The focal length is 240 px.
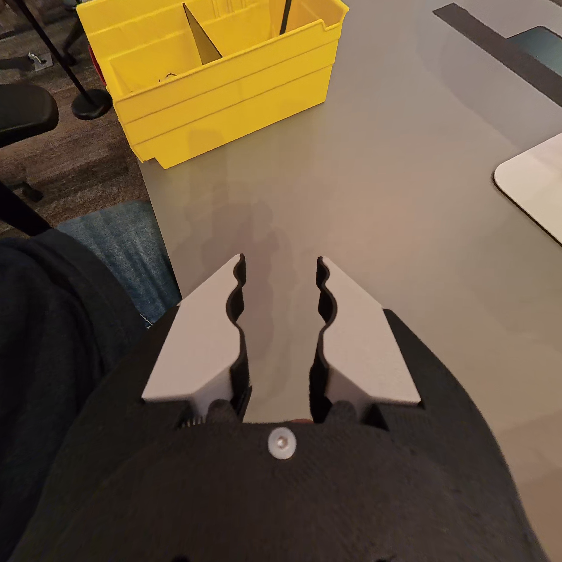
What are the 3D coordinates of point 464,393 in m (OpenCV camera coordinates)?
(0.050, 0.030, 0.064)

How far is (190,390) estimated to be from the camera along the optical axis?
6.3 centimetres

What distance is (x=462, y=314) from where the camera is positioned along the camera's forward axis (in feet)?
0.804

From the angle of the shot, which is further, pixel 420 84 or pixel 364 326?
pixel 420 84

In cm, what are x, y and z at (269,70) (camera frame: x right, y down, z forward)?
(-1.4, -25.3, 28.2)

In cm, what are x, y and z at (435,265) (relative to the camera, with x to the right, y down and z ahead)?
(17.4, -1.7, 26.5)

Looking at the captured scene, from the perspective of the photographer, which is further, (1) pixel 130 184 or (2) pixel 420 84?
(1) pixel 130 184

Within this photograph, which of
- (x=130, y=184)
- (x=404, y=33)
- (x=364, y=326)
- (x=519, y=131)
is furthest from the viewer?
(x=130, y=184)

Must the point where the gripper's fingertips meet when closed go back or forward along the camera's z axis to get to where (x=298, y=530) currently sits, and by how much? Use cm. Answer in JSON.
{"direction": "back", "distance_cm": 11.4}

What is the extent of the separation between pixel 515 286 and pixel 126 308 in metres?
0.425

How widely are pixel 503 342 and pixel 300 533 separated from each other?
0.959 ft

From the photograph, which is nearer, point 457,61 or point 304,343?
point 304,343

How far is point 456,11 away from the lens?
0.423 metres

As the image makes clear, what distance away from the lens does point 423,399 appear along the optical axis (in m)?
0.062

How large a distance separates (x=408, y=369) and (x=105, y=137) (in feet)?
6.205

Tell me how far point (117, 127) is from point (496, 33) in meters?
1.734

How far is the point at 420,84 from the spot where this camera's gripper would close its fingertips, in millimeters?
419

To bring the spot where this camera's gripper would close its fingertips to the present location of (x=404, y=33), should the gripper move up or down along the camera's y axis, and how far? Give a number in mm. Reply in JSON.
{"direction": "up", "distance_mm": 416}

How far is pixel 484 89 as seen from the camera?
13.89 inches

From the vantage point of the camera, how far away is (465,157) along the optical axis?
313 mm

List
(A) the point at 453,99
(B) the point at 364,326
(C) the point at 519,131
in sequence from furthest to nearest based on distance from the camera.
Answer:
1. (A) the point at 453,99
2. (C) the point at 519,131
3. (B) the point at 364,326

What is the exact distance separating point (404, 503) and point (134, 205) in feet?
1.333

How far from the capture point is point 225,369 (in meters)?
0.069

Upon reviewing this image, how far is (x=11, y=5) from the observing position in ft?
4.447

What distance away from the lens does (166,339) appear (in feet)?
0.256

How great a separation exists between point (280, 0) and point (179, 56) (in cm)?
17.6

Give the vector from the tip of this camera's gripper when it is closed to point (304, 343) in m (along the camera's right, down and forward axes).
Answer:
(0.024, 0.080, 0.093)
